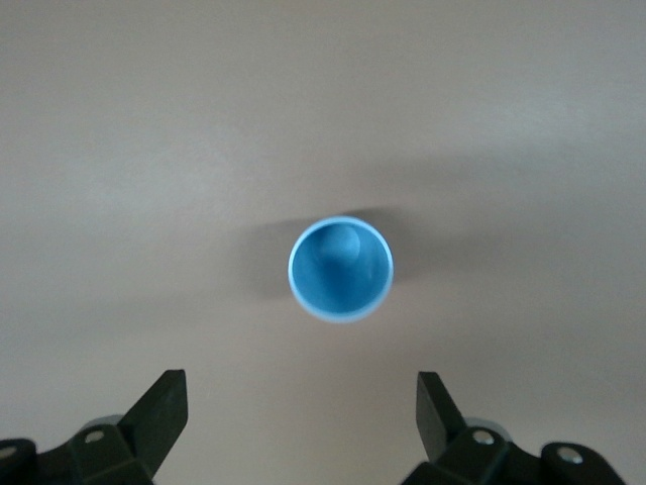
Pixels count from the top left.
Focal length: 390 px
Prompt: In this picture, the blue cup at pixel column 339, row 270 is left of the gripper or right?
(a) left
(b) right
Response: (b) right

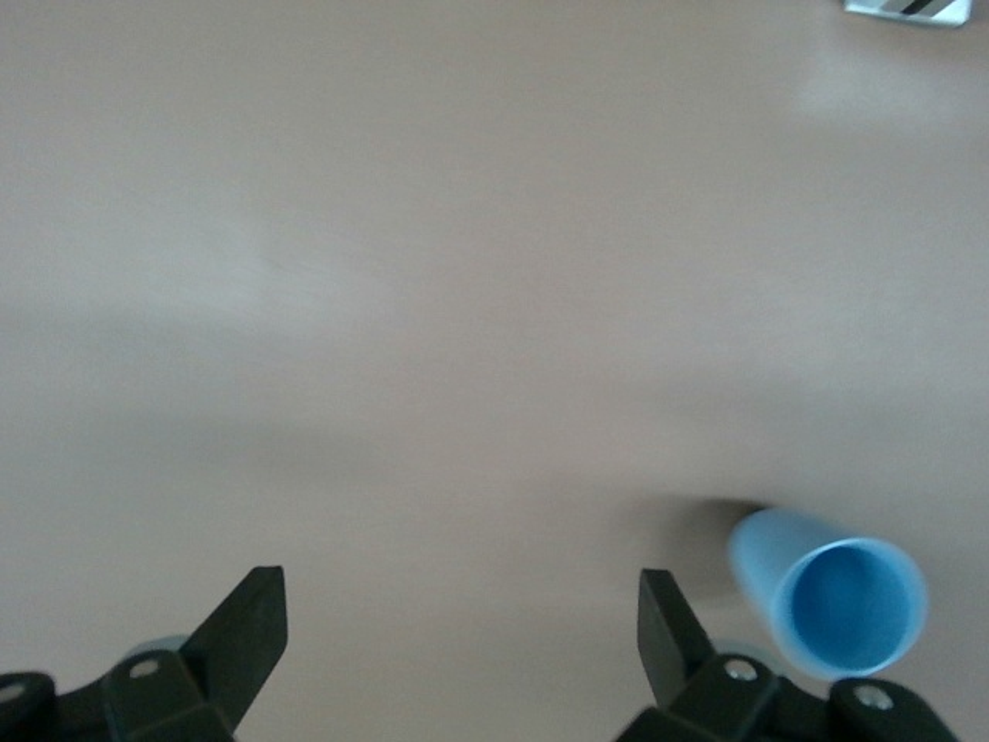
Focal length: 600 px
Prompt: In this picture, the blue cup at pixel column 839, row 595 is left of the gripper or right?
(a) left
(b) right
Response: (b) right

